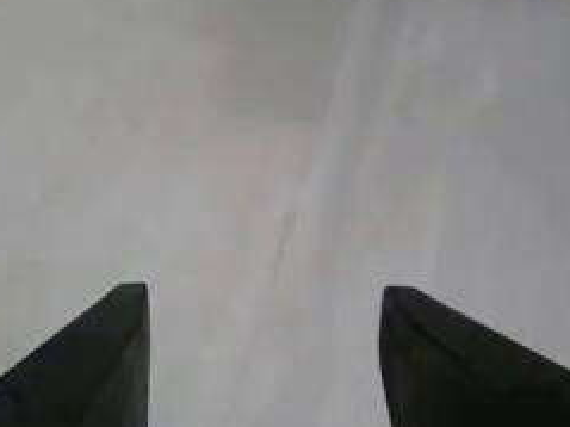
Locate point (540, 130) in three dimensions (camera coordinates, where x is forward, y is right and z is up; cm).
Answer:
(35.0, 11.0, 3.7)

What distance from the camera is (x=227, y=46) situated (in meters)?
0.304

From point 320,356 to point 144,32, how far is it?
0.459 ft

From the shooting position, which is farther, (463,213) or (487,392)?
(463,213)

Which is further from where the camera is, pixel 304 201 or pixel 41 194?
pixel 304 201

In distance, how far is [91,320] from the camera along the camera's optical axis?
90 millimetres

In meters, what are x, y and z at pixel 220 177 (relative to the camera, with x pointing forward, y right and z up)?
(0.291, -0.025, 0.014)

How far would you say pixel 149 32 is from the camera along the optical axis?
0.961 feet

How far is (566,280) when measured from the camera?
0.338 metres

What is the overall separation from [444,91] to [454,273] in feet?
0.255

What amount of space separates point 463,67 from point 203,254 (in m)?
0.145

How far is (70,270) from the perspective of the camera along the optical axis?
10.39 inches

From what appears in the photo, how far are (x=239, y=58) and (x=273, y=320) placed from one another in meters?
0.103

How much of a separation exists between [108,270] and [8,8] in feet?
0.342

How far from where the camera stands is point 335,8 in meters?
0.326

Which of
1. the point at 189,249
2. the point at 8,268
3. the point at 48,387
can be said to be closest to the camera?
the point at 48,387

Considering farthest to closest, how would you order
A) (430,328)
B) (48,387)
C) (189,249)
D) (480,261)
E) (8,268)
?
(480,261) > (189,249) > (8,268) > (430,328) > (48,387)

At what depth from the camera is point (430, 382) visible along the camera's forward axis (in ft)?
0.297

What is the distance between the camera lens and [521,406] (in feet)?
0.240

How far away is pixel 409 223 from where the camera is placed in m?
0.317

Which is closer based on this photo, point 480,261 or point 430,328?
point 430,328

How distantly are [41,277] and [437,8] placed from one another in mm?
206

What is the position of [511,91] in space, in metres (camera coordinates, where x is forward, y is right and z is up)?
(0.349, 0.098, 0.054)
